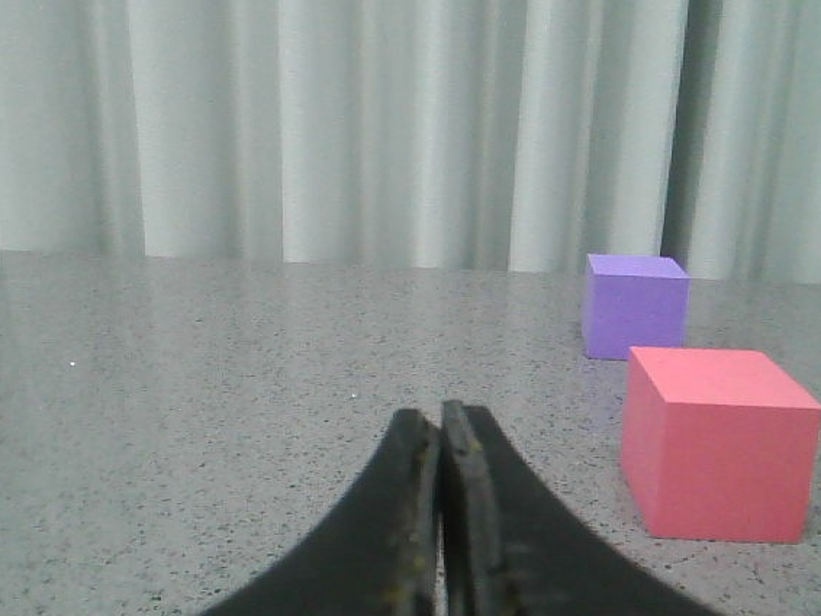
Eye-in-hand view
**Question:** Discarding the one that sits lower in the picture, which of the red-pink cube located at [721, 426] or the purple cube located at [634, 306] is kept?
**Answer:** the purple cube

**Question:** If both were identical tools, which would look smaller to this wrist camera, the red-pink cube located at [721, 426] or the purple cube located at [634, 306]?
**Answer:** the purple cube

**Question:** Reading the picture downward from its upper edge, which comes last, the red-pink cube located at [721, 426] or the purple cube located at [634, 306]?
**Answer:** the red-pink cube

